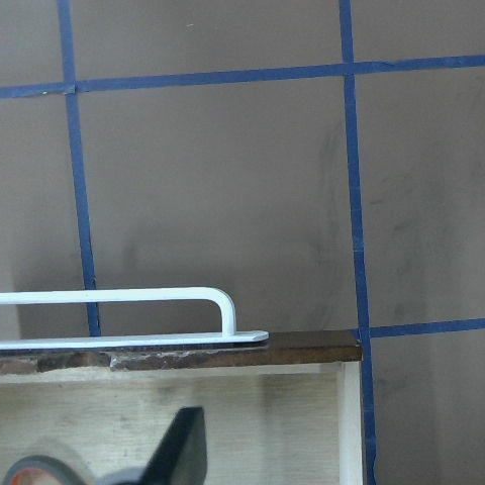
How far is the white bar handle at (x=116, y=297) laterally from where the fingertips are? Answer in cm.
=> 18.7 left
